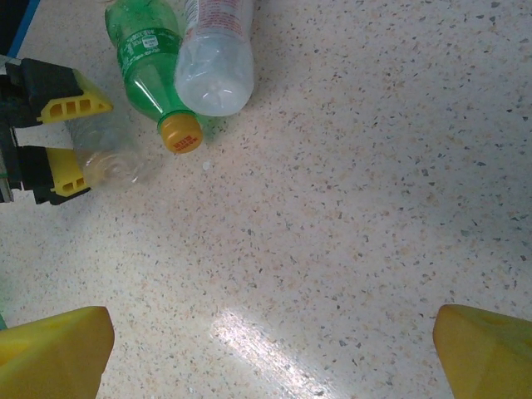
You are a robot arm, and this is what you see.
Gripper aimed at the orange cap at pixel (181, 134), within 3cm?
no

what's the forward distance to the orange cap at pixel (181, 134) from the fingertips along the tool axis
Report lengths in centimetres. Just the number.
16.6

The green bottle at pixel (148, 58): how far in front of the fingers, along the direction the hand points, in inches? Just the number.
7.9

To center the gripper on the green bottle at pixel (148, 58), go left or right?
left

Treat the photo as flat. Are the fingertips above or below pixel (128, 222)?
below

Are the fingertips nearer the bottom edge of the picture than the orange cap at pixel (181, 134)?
yes

